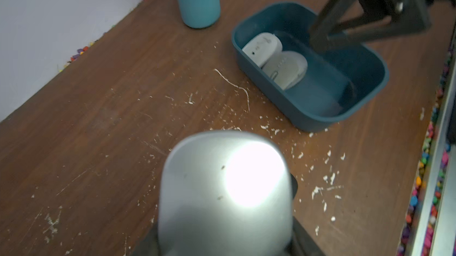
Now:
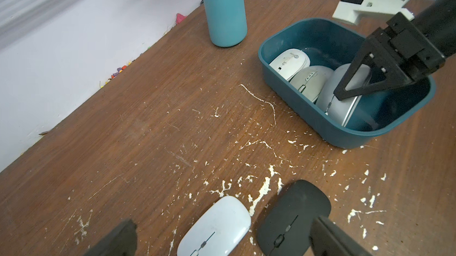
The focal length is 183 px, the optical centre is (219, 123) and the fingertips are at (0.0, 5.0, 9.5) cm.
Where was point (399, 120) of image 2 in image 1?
[358, 104]
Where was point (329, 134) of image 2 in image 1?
[297, 120]
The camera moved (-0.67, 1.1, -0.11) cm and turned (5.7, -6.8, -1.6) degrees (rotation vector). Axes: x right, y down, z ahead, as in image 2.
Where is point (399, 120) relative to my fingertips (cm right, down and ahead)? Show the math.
Same point in image 1: (358, 104)
Lens distortion: small
Without the rotation = (358, 104) rotated by (-5.7, 6.8, 1.6) degrees = (395, 126)
Shift in y = 126 − 120 = 6 px, too small to triangulate
Depth by eye ≈ 22.9 cm
Right of the camera = (x − centre x) × depth ÷ focal length = (399 − 219) × 22.9 ÷ 183 = 22.5 cm
Down from the camera = (y − centre y) × depth ÷ focal length = (120 − 123) × 22.9 ÷ 183 = -0.4 cm
Offset = (right, down, depth) − fingertips = (22.5, -0.4, 22.9) − (0.0, 5.0, 9.5) = (22.5, -5.4, 13.4) cm
Would the fingertips close on that exact spot? no
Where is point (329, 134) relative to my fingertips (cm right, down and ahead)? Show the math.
Same point in image 1: (297, 120)
Lens distortion: small
Without the rotation = (297, 120) rotated by (-5.7, 6.8, 1.6) degrees = (324, 141)
Shift in y = 141 − 134 = 7 px, too small to triangulate
Depth by eye ≈ 27.5 cm
Right of the camera = (x − centre x) × depth ÷ focal length = (329 − 219) × 27.5 ÷ 183 = 16.5 cm
Down from the camera = (y − centre y) × depth ÷ focal length = (134 − 123) × 27.5 ÷ 183 = 1.7 cm
Offset = (right, down, depth) − fingertips = (16.5, 1.7, 27.5) − (0.0, 5.0, 9.5) = (16.5, -3.3, 18.0) cm
Would the fingertips close on that exact spot? no
